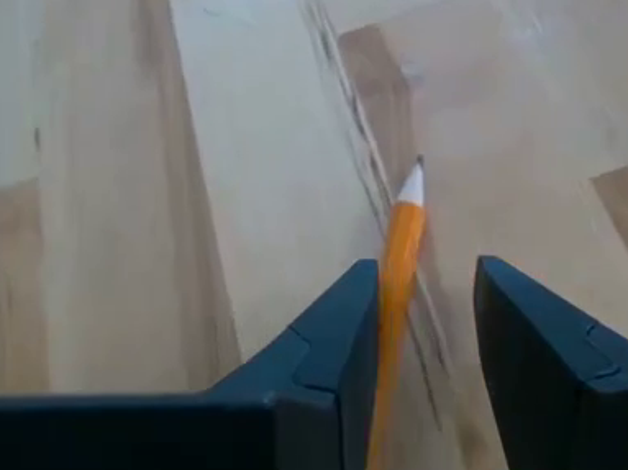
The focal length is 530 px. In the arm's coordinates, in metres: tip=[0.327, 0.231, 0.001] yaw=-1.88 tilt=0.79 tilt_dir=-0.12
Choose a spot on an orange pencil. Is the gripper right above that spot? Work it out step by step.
Orange pencil: at (402, 246)
Spot straight below the gripper: (428, 291)
Offset right in the picture ~ -0.005 m
Offset up in the picture ~ 0.009 m
Picture right, in the arm's axes = (cos(yaw), sin(yaw)) = (cos(-1.88), sin(-1.88)) = (-0.304, -0.953)
Picture up, in the arm's axes = (-sin(yaw), cos(yaw)) = (0.953, -0.304)
Move = offset right * picture right + offset up * picture up = -0.005 * (-0.304, -0.953) + 0.009 * (0.953, -0.304) = (0.010, 0.002) m
Target = tip + move = (0.327, 0.231) + (0.010, 0.002) = (0.337, 0.233) m
Length of the move = sqrt(0.010**2 + 0.002**2) = 0.010 m
Lined up (within 0.02 m)? 0.010 < 0.02, so yes
